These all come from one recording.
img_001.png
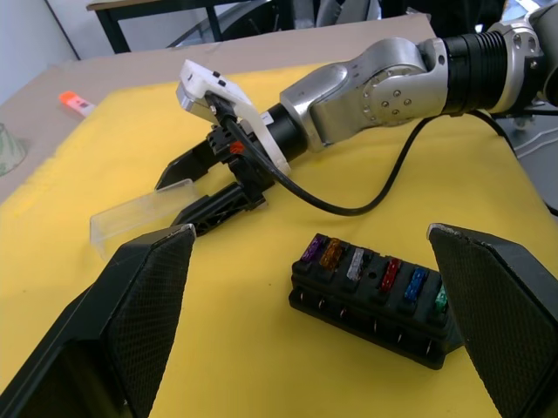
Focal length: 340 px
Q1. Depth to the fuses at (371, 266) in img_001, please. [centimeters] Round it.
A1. About 20 centimetres.

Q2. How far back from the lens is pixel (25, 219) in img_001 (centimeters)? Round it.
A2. Approximately 34 centimetres.

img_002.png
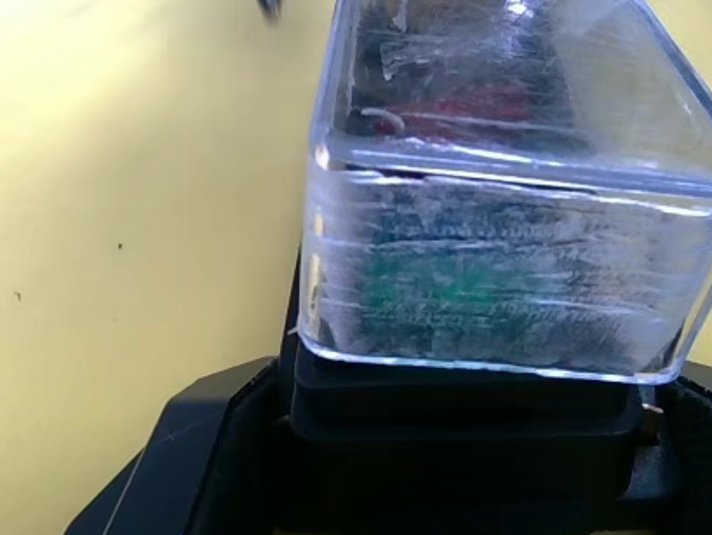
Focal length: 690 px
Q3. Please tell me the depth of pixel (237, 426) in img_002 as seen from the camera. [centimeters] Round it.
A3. I'd say 7 centimetres.

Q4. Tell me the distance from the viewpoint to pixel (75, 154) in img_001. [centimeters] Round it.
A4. It's 41 centimetres away.

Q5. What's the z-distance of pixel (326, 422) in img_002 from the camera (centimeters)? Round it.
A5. It's about 7 centimetres away.

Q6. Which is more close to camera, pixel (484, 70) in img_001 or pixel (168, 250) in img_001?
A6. Pretty sure it's pixel (168, 250) in img_001.

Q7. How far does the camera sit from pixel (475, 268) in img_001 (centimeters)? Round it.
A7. The depth is 8 centimetres.

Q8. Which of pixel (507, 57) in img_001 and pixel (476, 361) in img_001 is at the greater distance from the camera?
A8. pixel (507, 57) in img_001

